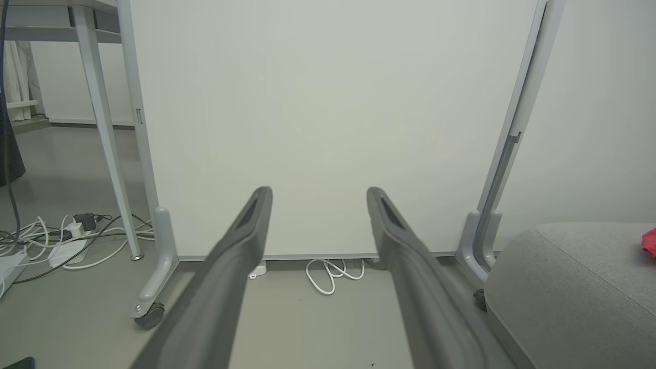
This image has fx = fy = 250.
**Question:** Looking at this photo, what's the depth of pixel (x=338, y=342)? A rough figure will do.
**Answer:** 0.62 m

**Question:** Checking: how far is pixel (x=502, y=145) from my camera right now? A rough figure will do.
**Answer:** 0.74 m

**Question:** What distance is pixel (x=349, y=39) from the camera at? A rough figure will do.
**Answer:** 0.59 m

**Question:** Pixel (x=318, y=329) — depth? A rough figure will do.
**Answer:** 0.65 m

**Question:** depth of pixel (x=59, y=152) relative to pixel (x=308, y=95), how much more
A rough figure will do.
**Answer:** 1.12 m

